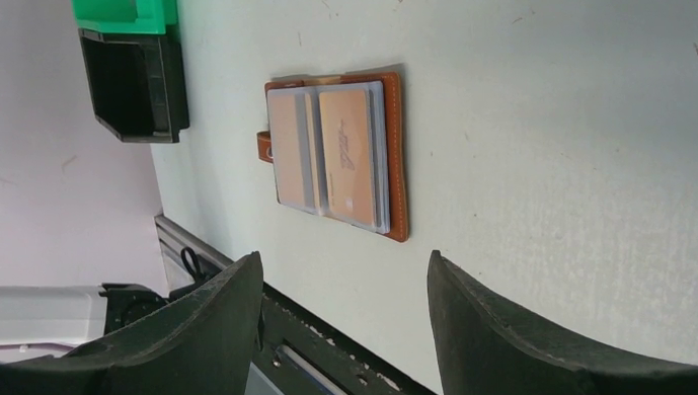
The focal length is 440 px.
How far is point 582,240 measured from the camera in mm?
191

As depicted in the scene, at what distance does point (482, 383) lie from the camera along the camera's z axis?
0.089 metres

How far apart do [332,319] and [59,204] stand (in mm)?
566

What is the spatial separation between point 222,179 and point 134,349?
451 mm

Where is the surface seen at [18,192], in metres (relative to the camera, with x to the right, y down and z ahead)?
(-0.508, -0.007, 0.663)

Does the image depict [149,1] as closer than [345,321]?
No

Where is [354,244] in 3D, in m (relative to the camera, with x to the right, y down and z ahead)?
(0.004, 0.036, 0.329)

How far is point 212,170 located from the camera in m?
0.526

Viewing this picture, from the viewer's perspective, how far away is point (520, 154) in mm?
207

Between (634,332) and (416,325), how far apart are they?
13.6cm

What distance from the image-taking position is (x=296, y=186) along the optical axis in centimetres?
34.9

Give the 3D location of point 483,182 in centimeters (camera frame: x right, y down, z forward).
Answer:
(6.9, -0.7, 22.6)

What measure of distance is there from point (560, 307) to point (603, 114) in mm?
91

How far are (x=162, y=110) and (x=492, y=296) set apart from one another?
496mm

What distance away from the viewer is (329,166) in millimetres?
313

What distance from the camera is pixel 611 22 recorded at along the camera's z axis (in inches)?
6.54

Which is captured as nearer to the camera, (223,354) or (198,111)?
(223,354)

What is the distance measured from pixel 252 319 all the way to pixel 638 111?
158 millimetres

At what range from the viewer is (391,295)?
0.306 meters

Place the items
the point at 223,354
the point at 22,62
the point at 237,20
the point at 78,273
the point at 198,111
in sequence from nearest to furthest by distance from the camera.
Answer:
the point at 223,354, the point at 237,20, the point at 198,111, the point at 22,62, the point at 78,273

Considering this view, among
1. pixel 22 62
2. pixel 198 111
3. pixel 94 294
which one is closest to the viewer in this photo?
pixel 94 294

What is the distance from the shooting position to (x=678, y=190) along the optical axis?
160mm

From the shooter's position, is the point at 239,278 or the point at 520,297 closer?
the point at 239,278
